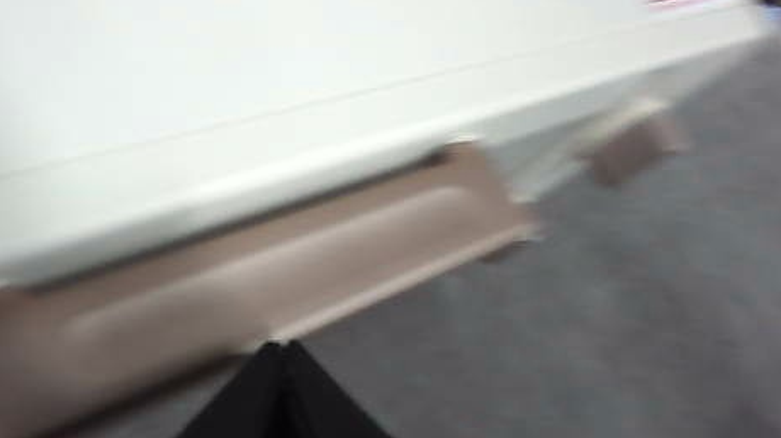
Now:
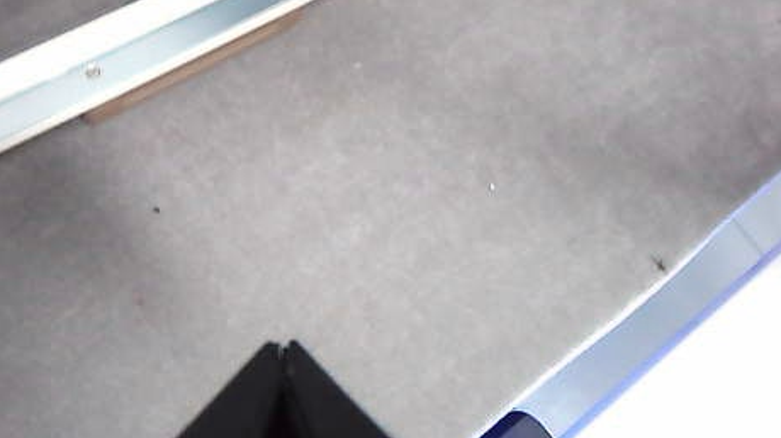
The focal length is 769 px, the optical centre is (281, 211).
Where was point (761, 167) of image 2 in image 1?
out of view
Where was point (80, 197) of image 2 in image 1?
out of view
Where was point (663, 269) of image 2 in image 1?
out of view
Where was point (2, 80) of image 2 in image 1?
out of view
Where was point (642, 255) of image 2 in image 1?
out of view
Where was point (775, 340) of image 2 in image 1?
out of view
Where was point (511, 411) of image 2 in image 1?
out of view
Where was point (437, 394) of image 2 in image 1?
out of view
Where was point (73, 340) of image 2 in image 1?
out of view
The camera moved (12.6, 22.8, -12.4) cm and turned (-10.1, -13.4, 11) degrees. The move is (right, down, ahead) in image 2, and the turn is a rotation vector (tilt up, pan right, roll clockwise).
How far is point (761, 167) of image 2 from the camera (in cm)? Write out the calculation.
Same point in image 1: out of view, so can't triangulate
Estimated depth ≈ 45.9 cm
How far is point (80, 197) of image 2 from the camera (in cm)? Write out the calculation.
Same point in image 1: out of view, so can't triangulate
Estimated depth ≈ 39.4 cm
